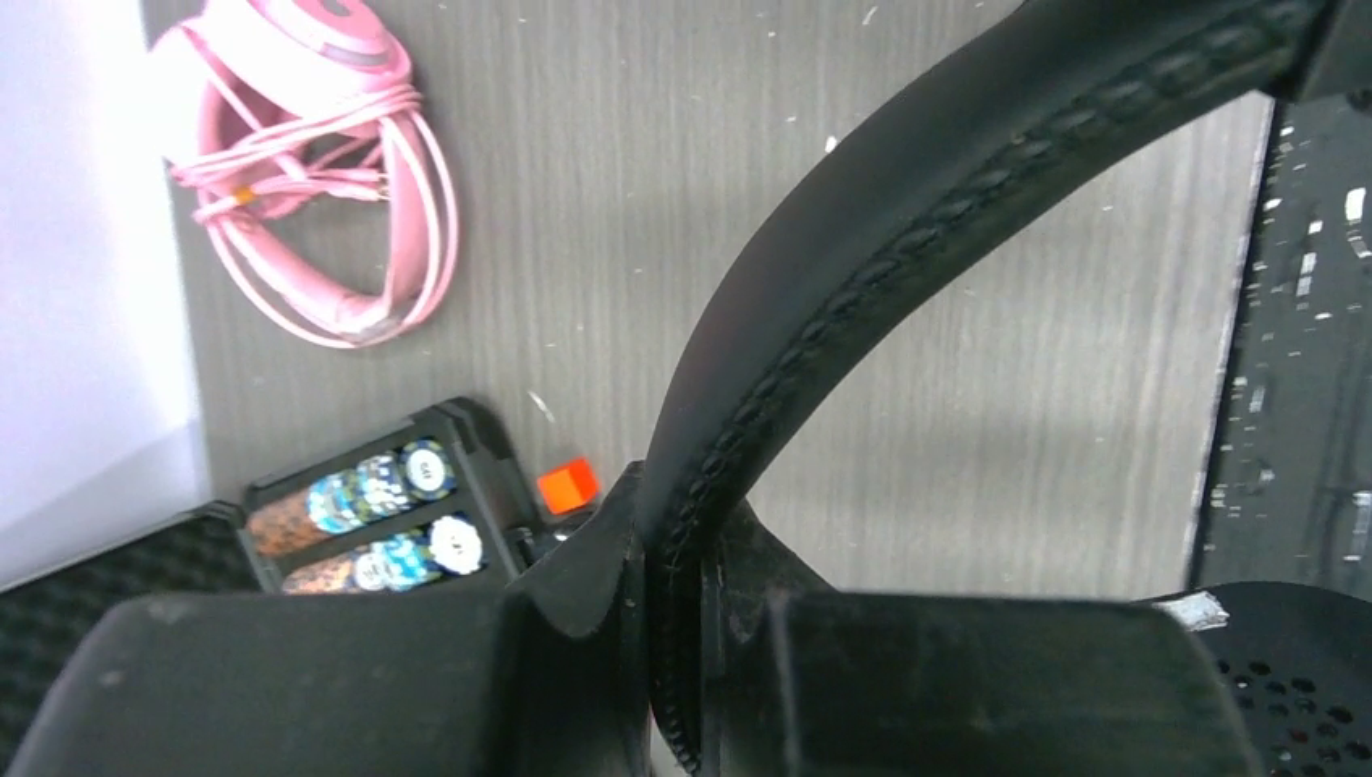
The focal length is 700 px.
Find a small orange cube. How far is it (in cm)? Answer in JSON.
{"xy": [568, 486], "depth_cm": 44.2}
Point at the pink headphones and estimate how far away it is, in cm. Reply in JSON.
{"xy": [283, 72], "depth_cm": 36.8}
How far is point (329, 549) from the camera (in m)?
0.479
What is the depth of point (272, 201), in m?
0.467
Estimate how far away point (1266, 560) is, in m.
0.342
